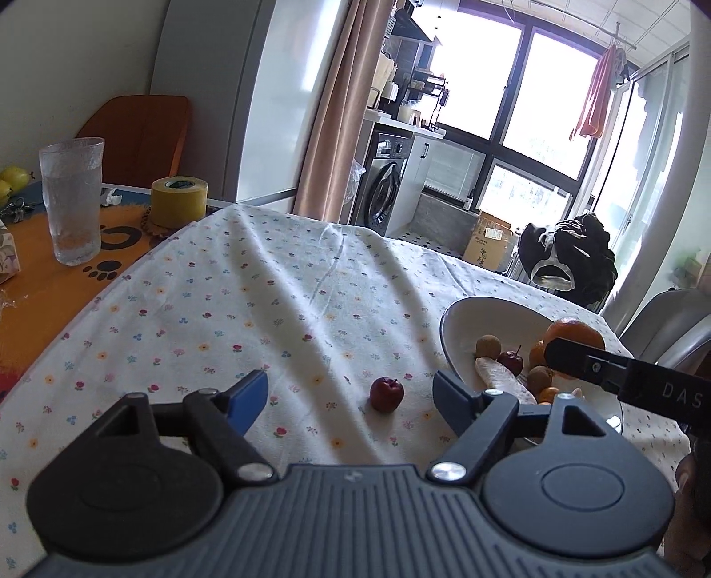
Of the surface at (416, 184) and the surface at (579, 125), the lower depth value goes to the surface at (579, 125).
In the real scene, the surface at (579, 125) and the surface at (351, 112) are separated by 63 in, point to point.
Straight-line distance, the surface at (386, 275) to the surface at (416, 99): 105 in.
The surface at (386, 275) appears at a camera distance of 16 in.
